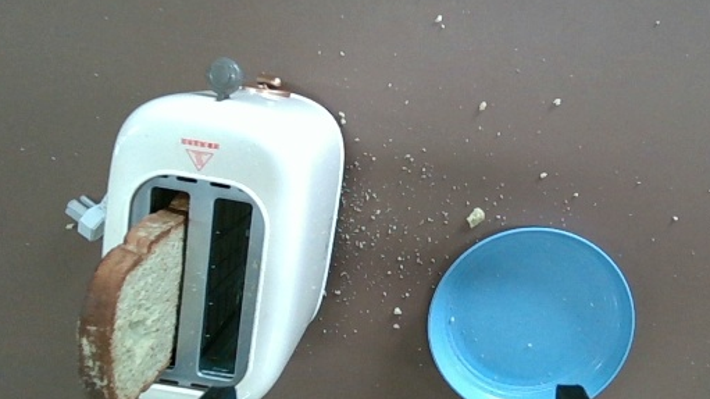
is the gripper right of the toaster? True or false?

True.

In the camera view, which horizontal direction from the bread slice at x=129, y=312 is the gripper in?

right

Direction in the image for moving the bread slice to the toaster? Answer up or down.

up

